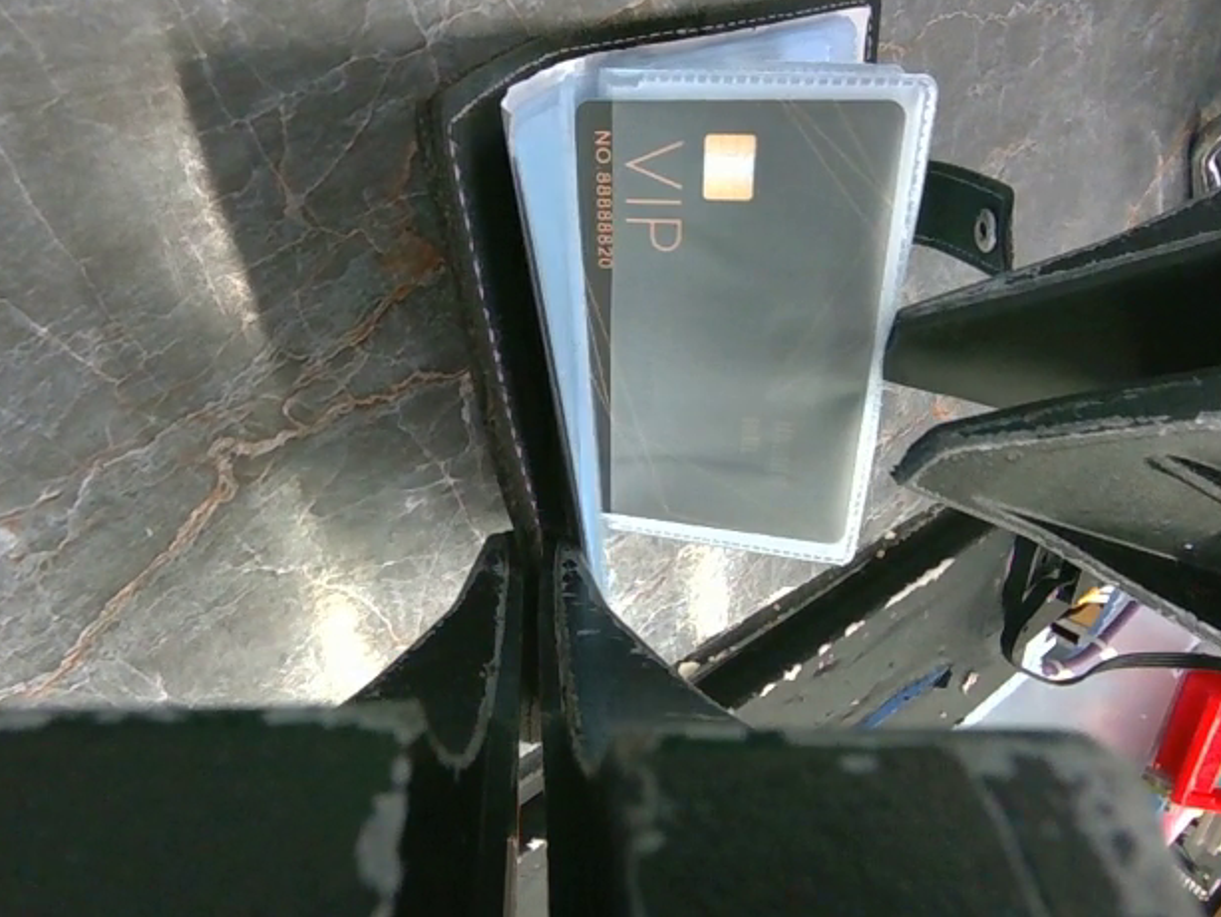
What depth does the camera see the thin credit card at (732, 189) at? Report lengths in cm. about 14.2 centimeters
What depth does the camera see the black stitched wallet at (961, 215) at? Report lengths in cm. about 19.6 centimeters
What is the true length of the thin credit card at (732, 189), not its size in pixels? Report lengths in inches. about 3.0 inches
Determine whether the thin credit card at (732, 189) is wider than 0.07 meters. no
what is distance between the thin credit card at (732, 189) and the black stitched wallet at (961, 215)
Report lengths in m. about 0.085 meters
